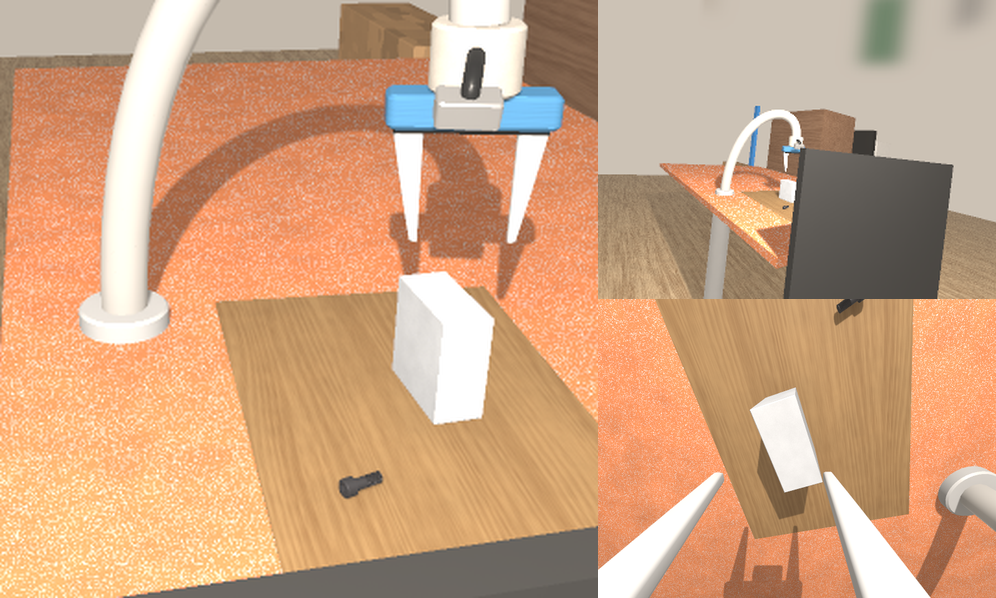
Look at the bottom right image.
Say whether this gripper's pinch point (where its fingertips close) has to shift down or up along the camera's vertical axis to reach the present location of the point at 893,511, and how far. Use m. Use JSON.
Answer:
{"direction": "down", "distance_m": 0.095}

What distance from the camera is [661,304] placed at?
21.9cm

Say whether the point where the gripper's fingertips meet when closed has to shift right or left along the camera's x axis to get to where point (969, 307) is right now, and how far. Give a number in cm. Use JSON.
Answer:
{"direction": "right", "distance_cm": 22.7}

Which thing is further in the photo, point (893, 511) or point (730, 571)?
point (730, 571)

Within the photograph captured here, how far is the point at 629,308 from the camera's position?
0.221 meters

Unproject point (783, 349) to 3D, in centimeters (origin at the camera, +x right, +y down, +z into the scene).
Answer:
(-1.8, -12.9, 23.7)

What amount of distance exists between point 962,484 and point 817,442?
0.800ft

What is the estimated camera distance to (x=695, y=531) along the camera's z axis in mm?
358

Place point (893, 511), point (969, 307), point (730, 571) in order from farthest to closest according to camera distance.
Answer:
point (730, 571), point (893, 511), point (969, 307)

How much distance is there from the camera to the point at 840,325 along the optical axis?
0.227 meters

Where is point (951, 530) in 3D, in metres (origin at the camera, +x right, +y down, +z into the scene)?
(0.304, 0.161, 0.357)

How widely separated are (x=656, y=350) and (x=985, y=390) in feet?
1.495

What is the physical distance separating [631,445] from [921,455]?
468 mm

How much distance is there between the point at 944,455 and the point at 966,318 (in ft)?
0.619

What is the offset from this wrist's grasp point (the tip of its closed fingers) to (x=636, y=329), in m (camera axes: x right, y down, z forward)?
(-0.185, -0.172, 0.091)

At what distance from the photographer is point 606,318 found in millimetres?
225

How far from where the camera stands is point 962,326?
228 mm

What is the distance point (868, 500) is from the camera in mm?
329

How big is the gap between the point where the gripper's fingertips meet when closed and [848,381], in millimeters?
185

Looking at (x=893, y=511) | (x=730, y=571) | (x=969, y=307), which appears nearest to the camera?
(x=969, y=307)

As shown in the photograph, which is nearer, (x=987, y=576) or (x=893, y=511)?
(x=893, y=511)

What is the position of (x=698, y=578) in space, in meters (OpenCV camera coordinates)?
(-0.225, 0.293, 0.411)

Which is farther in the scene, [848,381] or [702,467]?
[702,467]

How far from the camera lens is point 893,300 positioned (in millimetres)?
217

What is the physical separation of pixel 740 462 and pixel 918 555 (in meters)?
0.414

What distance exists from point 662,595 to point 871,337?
681 mm

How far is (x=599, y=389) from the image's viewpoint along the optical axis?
25.7 cm
